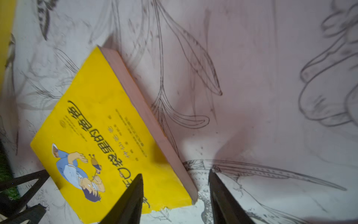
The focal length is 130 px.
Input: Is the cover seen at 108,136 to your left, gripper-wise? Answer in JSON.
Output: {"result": true}
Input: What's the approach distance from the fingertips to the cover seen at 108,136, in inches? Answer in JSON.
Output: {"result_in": 1.4}
